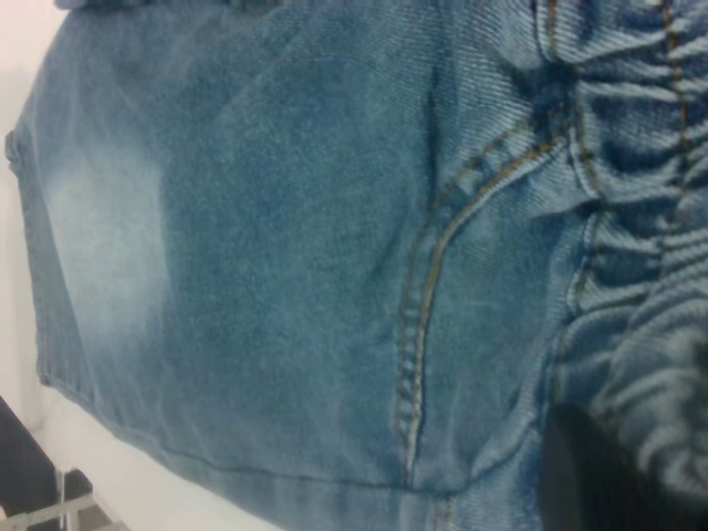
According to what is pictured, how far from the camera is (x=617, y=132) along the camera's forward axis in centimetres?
13.7

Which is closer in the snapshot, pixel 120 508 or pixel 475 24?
pixel 475 24

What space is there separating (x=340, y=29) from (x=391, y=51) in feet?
0.07

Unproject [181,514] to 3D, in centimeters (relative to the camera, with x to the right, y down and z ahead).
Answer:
(-8.3, 12.1, 33.8)

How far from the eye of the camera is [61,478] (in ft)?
1.65

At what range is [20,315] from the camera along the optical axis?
52.8 cm

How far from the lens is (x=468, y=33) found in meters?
0.16

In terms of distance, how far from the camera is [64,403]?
0.47 m

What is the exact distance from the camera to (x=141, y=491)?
378mm

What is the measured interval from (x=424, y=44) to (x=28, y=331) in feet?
1.47

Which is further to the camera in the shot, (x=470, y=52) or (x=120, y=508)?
(x=120, y=508)

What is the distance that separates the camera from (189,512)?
330 mm

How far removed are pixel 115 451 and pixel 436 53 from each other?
1.073ft

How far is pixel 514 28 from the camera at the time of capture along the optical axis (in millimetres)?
147

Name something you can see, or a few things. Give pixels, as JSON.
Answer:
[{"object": "ruched denim", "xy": [642, 221]}, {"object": "rig", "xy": [28, 477]}]

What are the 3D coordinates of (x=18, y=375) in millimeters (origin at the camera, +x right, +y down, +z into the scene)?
(-270, 85, 557)

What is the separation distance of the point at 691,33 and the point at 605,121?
0.02m
